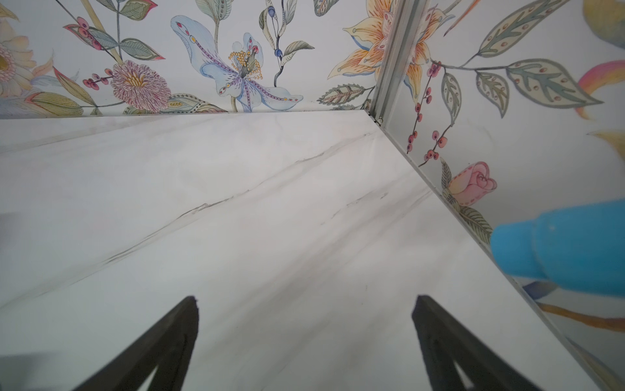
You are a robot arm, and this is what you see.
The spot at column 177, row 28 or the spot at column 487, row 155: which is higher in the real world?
the spot at column 177, row 28

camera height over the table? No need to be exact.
0.19 meters

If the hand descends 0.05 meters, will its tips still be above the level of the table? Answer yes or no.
yes

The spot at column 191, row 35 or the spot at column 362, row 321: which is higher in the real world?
the spot at column 191, row 35

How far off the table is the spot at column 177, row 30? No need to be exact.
0.11 meters

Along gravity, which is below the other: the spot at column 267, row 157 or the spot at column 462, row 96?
the spot at column 267, row 157

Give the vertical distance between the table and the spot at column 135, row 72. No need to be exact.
0.05 meters

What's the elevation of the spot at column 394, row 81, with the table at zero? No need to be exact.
0.05 meters

